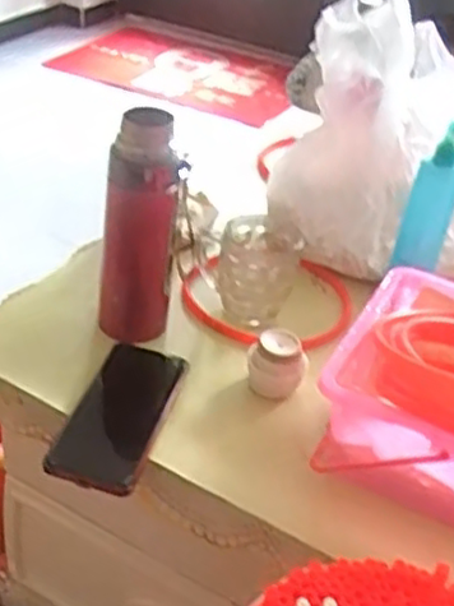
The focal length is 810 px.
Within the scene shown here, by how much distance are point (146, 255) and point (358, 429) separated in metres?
0.237

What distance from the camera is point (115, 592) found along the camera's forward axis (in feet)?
2.731

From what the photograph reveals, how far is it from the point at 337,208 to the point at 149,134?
313 millimetres

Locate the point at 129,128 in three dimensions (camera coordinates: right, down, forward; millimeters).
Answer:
(-82, -146, 674)

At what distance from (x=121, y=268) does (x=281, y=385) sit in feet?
0.579

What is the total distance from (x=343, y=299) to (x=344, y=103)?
0.219 metres

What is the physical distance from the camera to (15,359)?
0.745 metres

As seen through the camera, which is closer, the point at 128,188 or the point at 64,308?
the point at 128,188

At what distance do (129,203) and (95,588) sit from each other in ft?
1.392

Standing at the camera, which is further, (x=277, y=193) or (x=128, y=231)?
(x=277, y=193)

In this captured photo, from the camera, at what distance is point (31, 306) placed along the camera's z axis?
31.32 inches

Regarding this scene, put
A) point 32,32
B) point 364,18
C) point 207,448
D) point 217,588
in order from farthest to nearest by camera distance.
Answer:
point 32,32, point 364,18, point 217,588, point 207,448

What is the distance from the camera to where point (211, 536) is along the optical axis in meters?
0.660

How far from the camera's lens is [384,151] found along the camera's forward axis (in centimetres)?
89.9

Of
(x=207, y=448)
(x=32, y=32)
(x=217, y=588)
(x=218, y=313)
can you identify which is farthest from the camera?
(x=32, y=32)

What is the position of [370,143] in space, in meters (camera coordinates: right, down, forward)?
(0.155, -0.174, 0.901)

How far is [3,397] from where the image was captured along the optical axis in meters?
0.720

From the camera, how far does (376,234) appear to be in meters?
0.911

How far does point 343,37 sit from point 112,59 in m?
1.962

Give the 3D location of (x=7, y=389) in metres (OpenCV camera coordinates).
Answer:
(-0.197, 0.077, 0.711)

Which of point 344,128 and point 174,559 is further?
point 344,128

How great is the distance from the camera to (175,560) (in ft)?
2.544

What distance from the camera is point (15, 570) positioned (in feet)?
3.014
